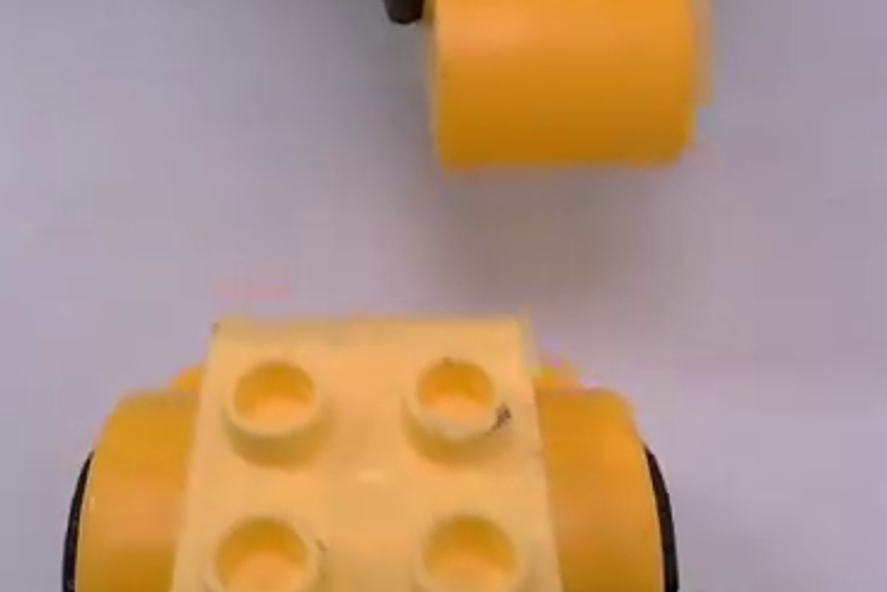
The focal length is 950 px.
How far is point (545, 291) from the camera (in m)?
0.154
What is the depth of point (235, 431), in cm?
8.4
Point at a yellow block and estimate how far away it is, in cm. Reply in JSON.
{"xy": [564, 15], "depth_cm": 11.3}
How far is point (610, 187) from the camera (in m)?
0.173
